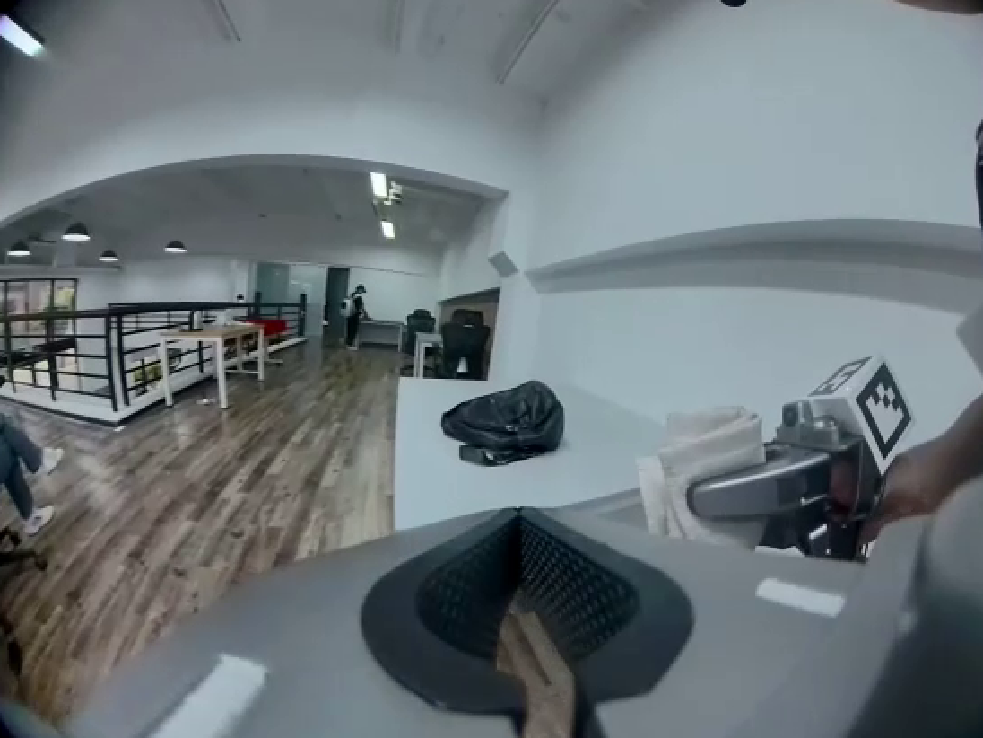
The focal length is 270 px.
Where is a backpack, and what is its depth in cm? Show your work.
Location: (504, 417)
Opposite edges: (442, 418), (564, 418)
Size in pixels = 564 - 442 = 122 px
True size ~ 33.6 cm
Depth = focal length * true size / size in pixels = 270 * 33.6 / 122 = 74.4 cm
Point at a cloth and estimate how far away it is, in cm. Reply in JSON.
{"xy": [704, 462], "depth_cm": 16.2}
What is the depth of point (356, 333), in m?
5.30
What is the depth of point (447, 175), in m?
1.73
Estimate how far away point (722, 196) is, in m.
0.66
